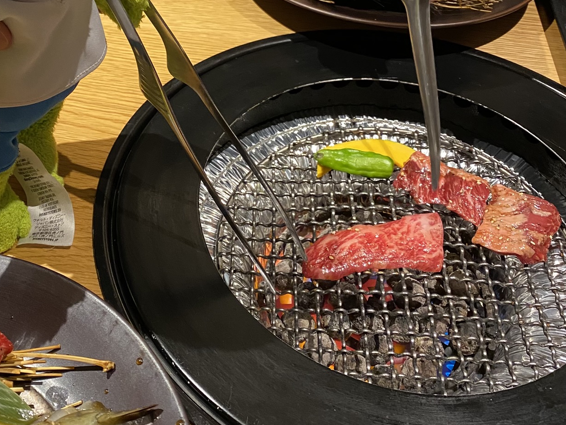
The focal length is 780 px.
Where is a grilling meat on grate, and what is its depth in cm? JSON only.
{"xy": [378, 248], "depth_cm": 47.2}
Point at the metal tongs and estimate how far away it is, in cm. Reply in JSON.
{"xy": [169, 115], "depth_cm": 41.3}
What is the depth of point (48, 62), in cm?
39.4
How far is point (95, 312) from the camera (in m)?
0.403
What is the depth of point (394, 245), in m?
0.472
